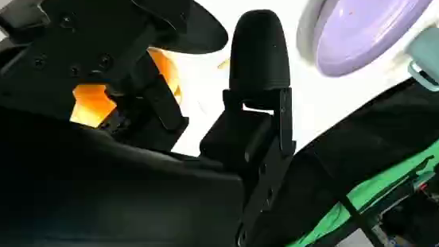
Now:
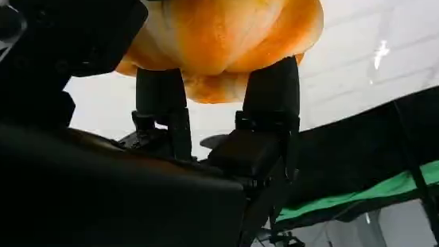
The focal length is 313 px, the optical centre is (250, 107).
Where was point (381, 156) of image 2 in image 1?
[314, 196]
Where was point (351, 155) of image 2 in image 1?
[290, 204]
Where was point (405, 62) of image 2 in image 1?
[296, 121]
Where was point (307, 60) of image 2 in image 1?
hidden
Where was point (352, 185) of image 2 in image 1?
[299, 230]
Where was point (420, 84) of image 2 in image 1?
[315, 132]
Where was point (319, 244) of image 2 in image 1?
out of view
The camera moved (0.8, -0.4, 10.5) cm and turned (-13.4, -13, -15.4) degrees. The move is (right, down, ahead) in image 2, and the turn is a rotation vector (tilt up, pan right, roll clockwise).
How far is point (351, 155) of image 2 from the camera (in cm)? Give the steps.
In image 1: (290, 204)
Lens distortion: small
Corrected for the turn = (290, 204) rotated by (13.4, 13, 15.4) degrees = (343, 148)
Disparity in x = 343 - 351 = -8 px, too small to triangulate
Depth ≈ 80.3 cm
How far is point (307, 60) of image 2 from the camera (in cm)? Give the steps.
In image 1: hidden, so can't triangulate
Depth ≈ 31.6 cm
